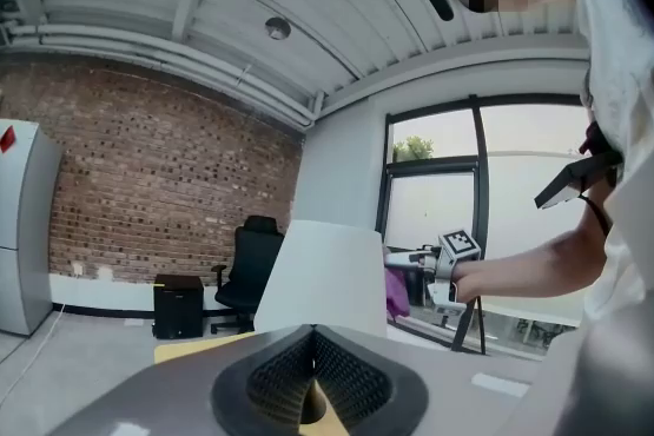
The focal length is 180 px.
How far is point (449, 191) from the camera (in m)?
1.275
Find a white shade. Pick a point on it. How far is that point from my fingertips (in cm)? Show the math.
Where the fingertips would meet: at (322, 318), depth ≈ 11.0 cm
White shade: at (328, 275), depth ≈ 20.5 cm
Forward = object depth - fingertip depth = 20.5 - 11.0 = 9.5 cm
Right of the fingertips ≈ 1.3 cm
Down from the fingertips ≈ -0.8 cm
Straight-line distance = sqrt(forward^2 + right^2 + down^2) = sqrt(9.5^2 + 1.3^2 + (-0.8)^2) = 9.6 cm
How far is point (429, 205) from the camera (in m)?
1.398
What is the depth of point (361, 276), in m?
0.211
